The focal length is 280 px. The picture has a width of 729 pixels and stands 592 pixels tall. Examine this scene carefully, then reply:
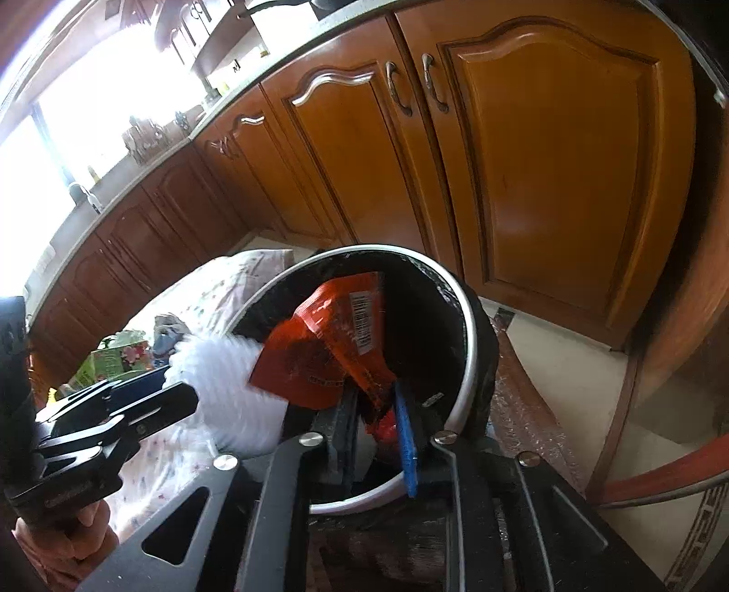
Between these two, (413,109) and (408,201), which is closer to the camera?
(413,109)

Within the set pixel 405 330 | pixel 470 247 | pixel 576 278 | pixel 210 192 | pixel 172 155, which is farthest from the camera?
pixel 210 192

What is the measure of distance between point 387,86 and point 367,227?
0.44 m

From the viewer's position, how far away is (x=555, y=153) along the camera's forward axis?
0.989ft

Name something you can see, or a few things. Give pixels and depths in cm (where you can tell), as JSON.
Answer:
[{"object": "white paper towel", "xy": [219, 378]}, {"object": "white-rimmed bin", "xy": [474, 328], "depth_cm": 14.0}, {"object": "orange snack wrapper", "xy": [337, 328], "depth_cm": 11.1}]

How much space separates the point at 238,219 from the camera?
1451mm

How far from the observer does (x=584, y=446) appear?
1.323 ft

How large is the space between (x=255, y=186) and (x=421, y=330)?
1108 mm

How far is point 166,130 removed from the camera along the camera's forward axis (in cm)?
111.6

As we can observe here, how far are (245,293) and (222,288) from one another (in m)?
0.04

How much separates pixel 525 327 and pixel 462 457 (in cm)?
66.5

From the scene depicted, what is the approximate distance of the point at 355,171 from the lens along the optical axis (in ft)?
2.06

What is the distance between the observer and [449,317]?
180mm

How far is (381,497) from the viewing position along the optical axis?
0.11 metres

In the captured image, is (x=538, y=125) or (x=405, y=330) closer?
(x=405, y=330)

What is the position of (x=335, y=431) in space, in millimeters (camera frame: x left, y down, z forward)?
(11, 38, 84)

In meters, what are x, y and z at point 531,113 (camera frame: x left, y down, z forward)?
(-0.232, -0.288, 0.278)

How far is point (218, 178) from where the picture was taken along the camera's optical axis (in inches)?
47.86
